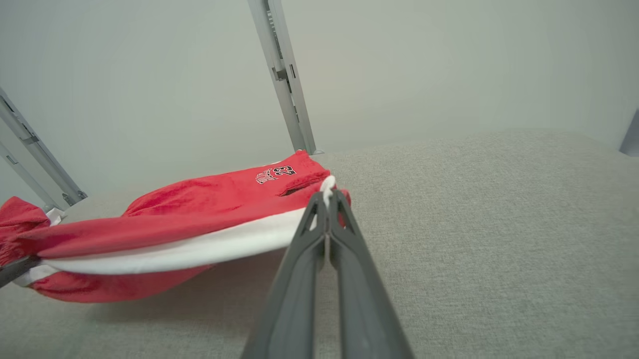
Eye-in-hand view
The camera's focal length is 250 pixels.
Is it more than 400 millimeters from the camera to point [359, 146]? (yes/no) Yes.
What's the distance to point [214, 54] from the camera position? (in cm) That's 68.7 centimeters.
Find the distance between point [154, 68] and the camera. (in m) About 0.728 meters.
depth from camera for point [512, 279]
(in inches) Roughly 7.6 inches from the viewpoint.
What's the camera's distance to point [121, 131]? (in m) Estimated at 0.864 meters.
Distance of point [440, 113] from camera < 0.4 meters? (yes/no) No.
